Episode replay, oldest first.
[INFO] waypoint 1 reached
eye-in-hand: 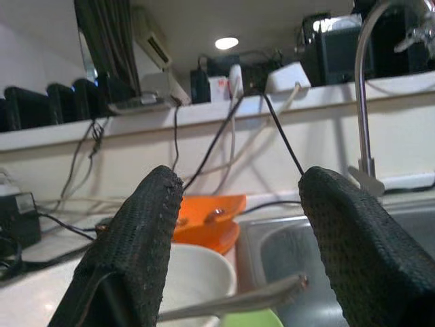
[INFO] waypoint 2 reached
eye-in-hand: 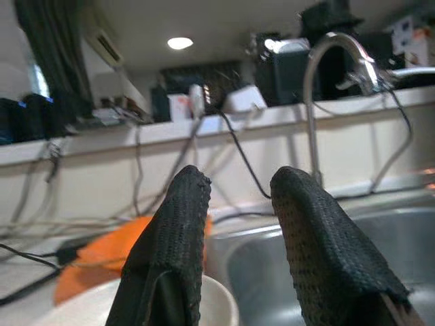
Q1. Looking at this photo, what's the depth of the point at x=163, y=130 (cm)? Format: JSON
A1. {"value_cm": 55.6}

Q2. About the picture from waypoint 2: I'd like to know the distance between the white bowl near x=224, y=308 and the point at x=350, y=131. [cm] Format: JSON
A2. {"value_cm": 55.3}

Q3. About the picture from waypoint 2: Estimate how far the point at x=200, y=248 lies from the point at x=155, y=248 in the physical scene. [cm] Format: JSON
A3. {"value_cm": 1.2}

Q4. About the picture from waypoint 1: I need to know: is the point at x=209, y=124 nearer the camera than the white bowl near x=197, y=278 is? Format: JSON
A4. {"value": false}

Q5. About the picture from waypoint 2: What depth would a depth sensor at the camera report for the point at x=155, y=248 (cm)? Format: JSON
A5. {"value_cm": 6.3}

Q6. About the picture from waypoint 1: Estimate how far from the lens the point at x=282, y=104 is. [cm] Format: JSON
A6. {"value_cm": 52.7}

